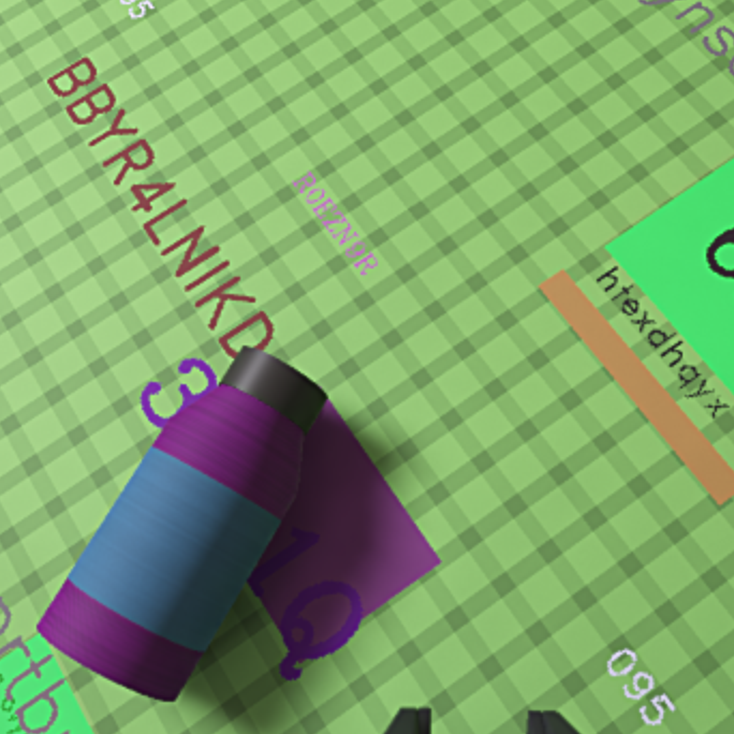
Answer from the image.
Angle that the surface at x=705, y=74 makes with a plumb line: 90°
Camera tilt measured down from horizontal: 68°
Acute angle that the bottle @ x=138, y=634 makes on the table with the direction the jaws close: 63°
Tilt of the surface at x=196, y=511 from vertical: 70°
